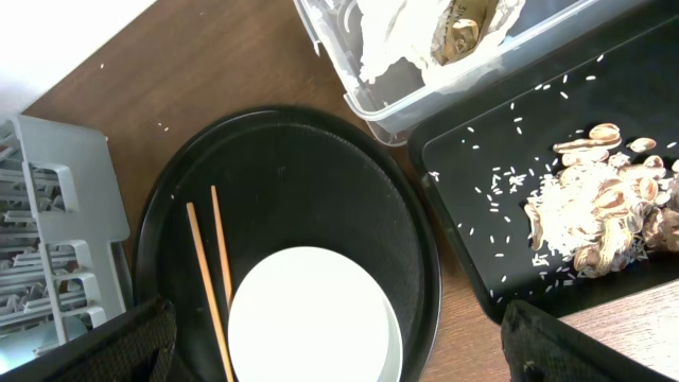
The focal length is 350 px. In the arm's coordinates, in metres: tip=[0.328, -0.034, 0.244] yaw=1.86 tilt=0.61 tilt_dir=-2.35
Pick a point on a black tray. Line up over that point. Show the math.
Black tray: at (314, 190)
Where the gripper would land: (419, 250)
Error right in the picture ~ -0.108 m
Error up in the picture ~ 0.060 m
Picture right, in the arm's axes = (cos(yaw), sin(yaw)) = (cos(1.86), sin(1.86)) = (-0.285, 0.958)
Picture up, in the arm's axes = (-sin(yaw), cos(yaw)) = (-0.958, -0.285)
Move = error right * picture right + error up * picture up = -0.108 * (-0.285, 0.958) + 0.060 * (-0.958, -0.285) = (-0.027, -0.121) m
Target = tip + move = (0.328, -0.034) + (-0.027, -0.121) = (0.301, -0.155) m
Distance to move = sqrt((-0.027)**2 + (-0.121)**2) = 0.124 m
Lined up before the move (within 0.02 m)? 0.124 >= 0.02, so no
